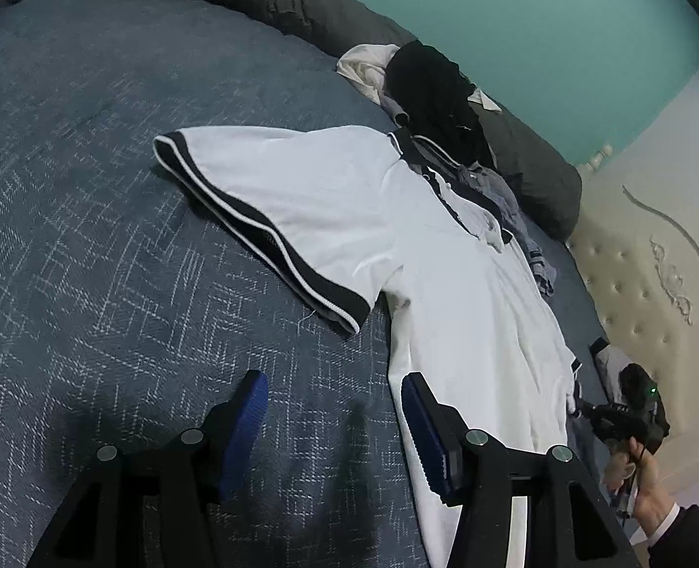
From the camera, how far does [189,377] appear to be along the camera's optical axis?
0.109 metres

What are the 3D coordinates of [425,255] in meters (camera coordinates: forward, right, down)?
(0.267, 0.067, -0.025)

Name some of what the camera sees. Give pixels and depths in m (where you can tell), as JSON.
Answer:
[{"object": "white polo shirt", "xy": [457, 274], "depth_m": 0.293}, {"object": "blue bedspread", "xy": [83, 234], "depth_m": 0.102}, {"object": "cream tufted headboard", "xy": [655, 280]}, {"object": "dark grey duvet roll", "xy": [282, 1]}]

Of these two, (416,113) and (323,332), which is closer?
(323,332)

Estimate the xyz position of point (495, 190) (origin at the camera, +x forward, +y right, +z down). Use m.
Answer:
(0.792, 0.424, -0.273)

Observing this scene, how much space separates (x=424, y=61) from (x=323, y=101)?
433mm

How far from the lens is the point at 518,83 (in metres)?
0.894

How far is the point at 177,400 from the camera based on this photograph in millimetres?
101

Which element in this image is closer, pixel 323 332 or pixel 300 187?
pixel 323 332

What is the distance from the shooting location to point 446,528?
5.31 inches

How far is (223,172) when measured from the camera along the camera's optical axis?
16.4 centimetres

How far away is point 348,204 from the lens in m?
0.231

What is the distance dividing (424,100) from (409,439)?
64.3cm

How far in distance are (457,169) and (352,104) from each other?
0.274m

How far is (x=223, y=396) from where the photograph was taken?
0.374 feet

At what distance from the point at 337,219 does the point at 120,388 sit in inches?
6.43

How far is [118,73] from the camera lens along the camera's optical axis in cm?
17.0

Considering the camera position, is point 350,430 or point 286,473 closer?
point 286,473
